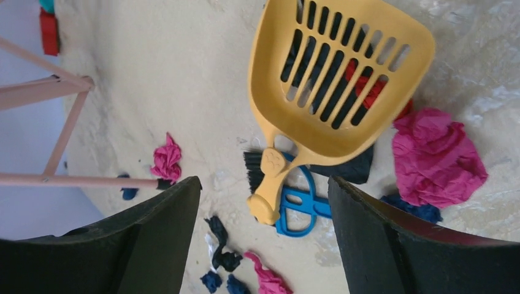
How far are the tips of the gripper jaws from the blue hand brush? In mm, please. 144 millimeters
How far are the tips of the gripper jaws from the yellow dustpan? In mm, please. 97 millimeters
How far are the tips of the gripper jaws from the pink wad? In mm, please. 107 millimeters
